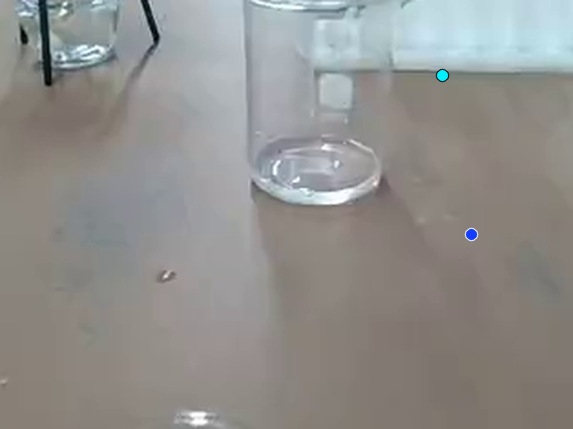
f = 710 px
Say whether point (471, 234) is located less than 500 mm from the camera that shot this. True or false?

True.

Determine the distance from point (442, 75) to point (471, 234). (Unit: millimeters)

~204 mm.

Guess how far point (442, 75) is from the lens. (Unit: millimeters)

~499 mm.

